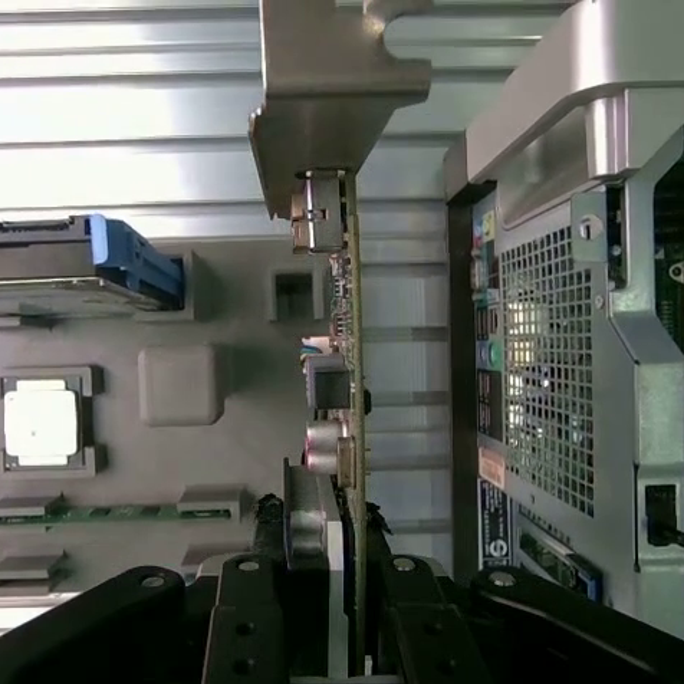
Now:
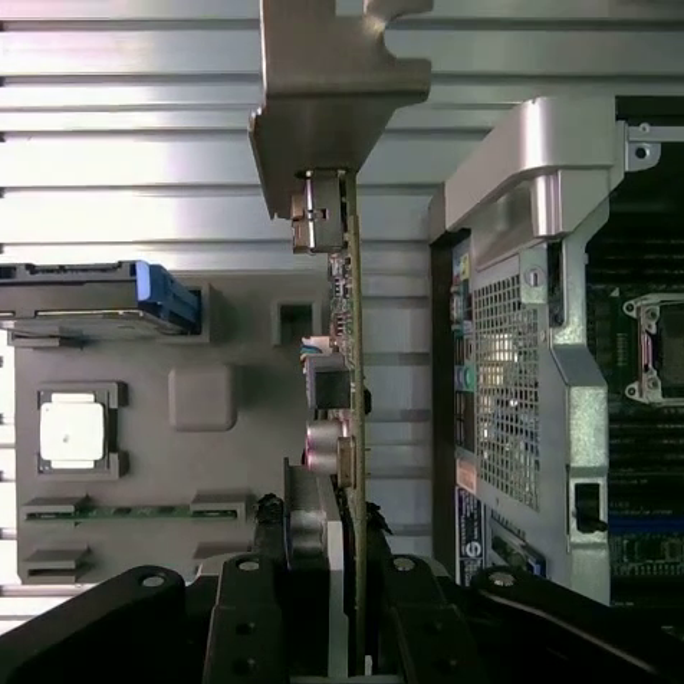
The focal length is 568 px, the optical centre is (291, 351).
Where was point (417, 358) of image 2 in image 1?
[432, 333]
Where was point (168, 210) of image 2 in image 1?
[147, 168]
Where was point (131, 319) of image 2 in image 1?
[92, 290]
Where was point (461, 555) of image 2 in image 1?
[485, 554]
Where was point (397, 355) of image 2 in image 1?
[408, 330]
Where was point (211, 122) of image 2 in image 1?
[195, 66]
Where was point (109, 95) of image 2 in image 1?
[75, 36]
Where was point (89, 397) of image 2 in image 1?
[60, 384]
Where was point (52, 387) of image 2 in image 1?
[17, 373]
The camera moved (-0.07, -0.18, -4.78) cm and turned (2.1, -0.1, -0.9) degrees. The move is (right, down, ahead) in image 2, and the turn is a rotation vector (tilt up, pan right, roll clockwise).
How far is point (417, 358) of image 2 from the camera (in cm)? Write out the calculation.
In image 1: (432, 333)
Lens distortion: small
With the camera's turn undone = (432, 333) rotated by (-2.1, 0.1, 0.9) degrees = (433, 356)
Shift in x = 433 − 417 = 16 px
Pixels from centre = 433 − 291 = 142 px
Depth = (focal length × move right − pixels from centre × move ahead) / shift = (568 × (-0.07) − 142 × (-4.78)) / 16 = (-39.76 − (-678.76)) / 16 = 639 / 16 = 39.9 cm
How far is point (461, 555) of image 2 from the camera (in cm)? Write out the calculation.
In image 1: (485, 554)
Lens distortion: small
With the camera's turn undone = (485, 554) rotated by (-2.1, 0.1, 0.9) degrees = (485, 581)
Shift in y = 581 − 555 = 26 px
Pixels from centre = 581 − 351 = 230 px
Depth = (focal length × move down − pixels from centre × move ahead) / shift = (568 × (-0.18) − 230 × (-4.78)) / 26 = (-102.24 − (-1099.4)) / 26 = 997.16 / 26 = 38.4 cm
